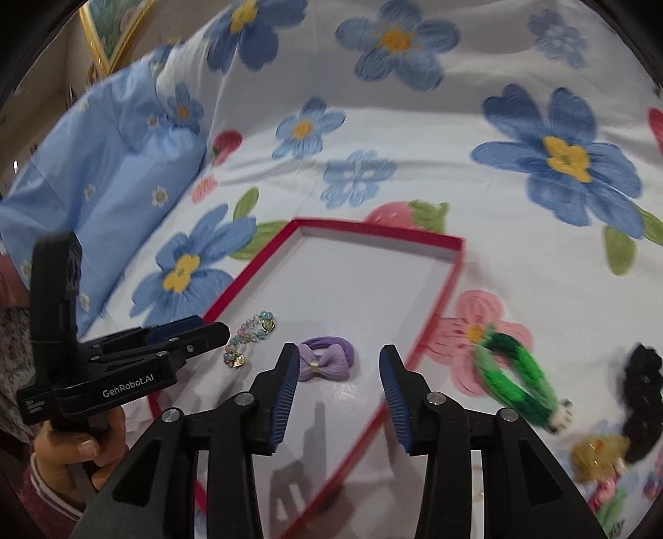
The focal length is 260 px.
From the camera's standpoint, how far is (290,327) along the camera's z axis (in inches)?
9.27

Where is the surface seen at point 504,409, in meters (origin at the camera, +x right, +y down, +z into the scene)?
(0.057, 0.043, 0.066)

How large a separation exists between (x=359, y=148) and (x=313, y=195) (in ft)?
0.329

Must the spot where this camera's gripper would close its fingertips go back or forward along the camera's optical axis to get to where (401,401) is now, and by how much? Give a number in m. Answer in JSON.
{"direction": "back", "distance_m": 0.049}

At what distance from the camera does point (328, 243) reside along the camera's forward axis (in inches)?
11.44

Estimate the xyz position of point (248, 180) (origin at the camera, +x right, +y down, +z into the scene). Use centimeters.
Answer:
(-16.7, -19.6, 43.2)

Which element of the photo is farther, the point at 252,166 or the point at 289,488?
the point at 252,166

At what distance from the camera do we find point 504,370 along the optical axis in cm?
14.1

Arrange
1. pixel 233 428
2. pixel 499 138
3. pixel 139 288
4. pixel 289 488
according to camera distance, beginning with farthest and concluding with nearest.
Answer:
1. pixel 139 288
2. pixel 499 138
3. pixel 289 488
4. pixel 233 428

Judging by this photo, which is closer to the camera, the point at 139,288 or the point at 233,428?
the point at 233,428

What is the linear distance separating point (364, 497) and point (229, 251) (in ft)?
1.080

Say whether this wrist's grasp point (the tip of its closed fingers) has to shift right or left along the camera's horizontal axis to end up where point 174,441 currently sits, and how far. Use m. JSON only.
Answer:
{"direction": "left", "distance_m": 0.048}

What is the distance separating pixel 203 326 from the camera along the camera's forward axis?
6.42 inches

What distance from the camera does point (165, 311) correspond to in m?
0.318

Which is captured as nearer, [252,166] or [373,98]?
[373,98]

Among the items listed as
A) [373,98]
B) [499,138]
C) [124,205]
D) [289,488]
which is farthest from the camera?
[124,205]

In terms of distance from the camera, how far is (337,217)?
320mm

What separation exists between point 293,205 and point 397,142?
17.8cm

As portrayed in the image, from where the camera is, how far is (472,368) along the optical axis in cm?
15.2

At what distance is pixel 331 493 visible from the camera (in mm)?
120

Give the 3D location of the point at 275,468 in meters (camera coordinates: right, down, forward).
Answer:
(-0.045, 0.135, 0.148)

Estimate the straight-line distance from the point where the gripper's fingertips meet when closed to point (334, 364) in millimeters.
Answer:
54

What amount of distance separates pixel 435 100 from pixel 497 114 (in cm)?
9.7

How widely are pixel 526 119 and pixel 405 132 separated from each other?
194 mm

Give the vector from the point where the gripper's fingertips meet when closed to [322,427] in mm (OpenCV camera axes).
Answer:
(-11, 65, 33)

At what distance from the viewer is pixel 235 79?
365 mm

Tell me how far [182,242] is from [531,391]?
0.530 m
